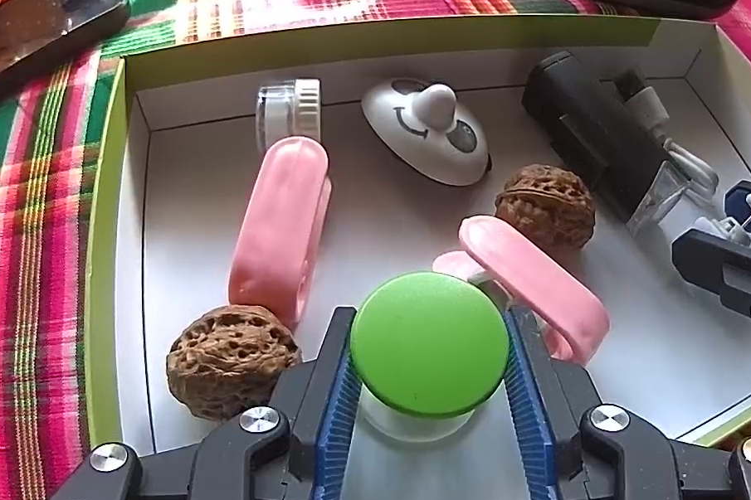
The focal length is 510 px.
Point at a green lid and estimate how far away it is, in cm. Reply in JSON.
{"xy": [428, 340], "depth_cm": 10.1}
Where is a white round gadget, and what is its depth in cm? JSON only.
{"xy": [423, 123], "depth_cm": 15.0}
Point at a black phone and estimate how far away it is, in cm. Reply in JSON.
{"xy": [50, 22], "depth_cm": 17.6}
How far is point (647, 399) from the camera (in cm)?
13.1
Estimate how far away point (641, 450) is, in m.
0.068
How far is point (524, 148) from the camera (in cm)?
17.9
